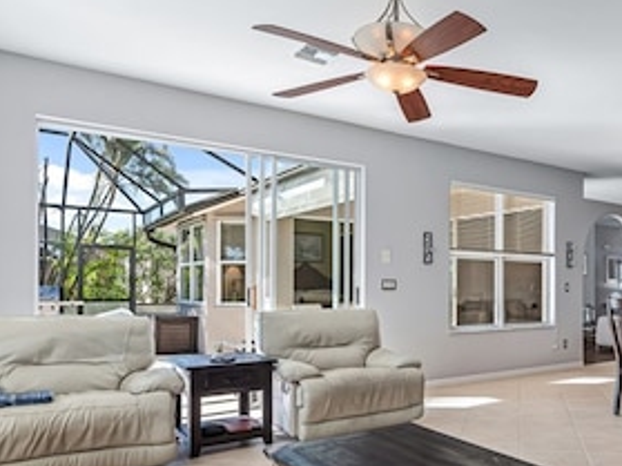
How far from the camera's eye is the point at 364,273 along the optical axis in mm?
5881

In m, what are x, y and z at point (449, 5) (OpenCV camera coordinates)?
(0.79, -1.25, 3.31)

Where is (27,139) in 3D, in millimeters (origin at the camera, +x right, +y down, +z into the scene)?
(-1829, -609, 4776)

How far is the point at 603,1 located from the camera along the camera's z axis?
3.08 metres

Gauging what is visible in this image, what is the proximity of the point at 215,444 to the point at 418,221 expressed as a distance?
10.2 feet

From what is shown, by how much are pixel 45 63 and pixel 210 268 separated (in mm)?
3773

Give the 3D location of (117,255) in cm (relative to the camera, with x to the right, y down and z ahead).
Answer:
(-206, 30, 753)

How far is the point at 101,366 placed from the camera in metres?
4.14

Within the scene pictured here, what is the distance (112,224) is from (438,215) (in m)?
3.60

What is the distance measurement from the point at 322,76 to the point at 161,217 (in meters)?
3.88

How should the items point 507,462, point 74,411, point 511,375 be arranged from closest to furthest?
point 507,462, point 74,411, point 511,375

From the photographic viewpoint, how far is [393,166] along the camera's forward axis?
20.2 feet

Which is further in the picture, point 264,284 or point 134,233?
point 134,233

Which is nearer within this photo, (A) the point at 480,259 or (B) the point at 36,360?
(B) the point at 36,360

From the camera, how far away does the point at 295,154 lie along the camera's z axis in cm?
570

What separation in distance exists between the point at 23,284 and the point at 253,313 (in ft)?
6.58

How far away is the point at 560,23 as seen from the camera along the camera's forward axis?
11.2 ft

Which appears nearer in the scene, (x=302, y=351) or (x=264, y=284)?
(x=302, y=351)

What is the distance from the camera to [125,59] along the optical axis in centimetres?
467

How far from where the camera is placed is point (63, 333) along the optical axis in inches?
163

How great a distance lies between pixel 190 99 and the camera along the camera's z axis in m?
5.30

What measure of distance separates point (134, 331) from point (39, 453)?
1.02 m

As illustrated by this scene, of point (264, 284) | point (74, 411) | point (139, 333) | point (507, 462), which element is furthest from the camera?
point (264, 284)
